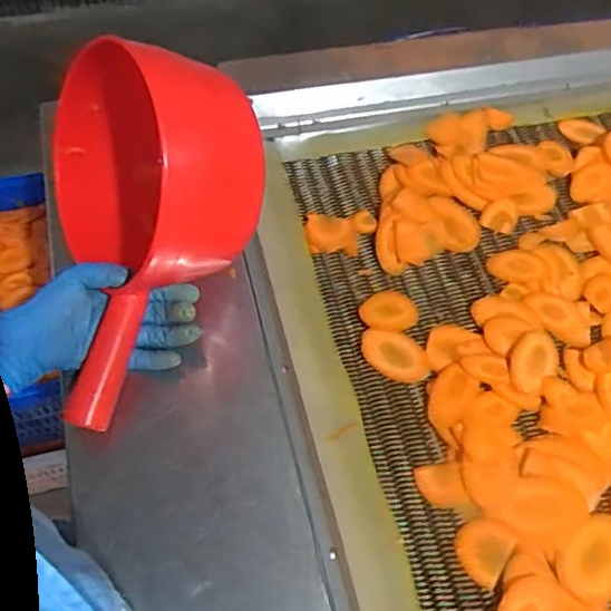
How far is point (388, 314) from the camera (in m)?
0.655
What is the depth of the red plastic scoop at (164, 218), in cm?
60.3
